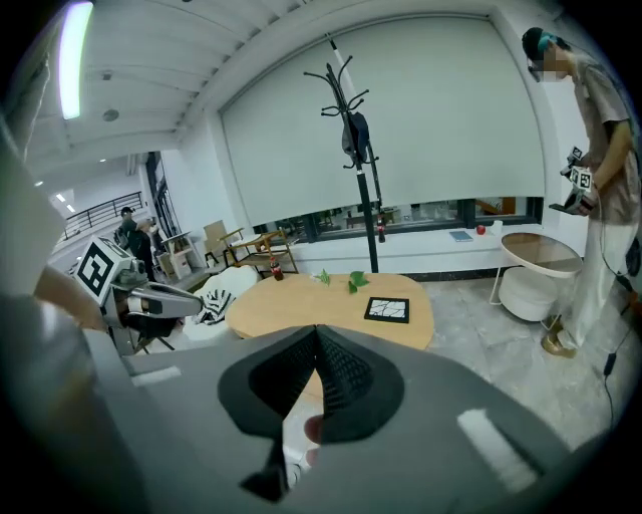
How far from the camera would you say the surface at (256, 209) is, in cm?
195.2 cm
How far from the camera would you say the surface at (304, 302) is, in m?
0.690 m
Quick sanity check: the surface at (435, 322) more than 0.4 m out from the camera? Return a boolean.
true
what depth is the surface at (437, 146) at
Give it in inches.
34.8 in
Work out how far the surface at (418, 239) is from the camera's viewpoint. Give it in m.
1.180 m
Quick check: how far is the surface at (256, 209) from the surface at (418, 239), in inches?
75.6 in
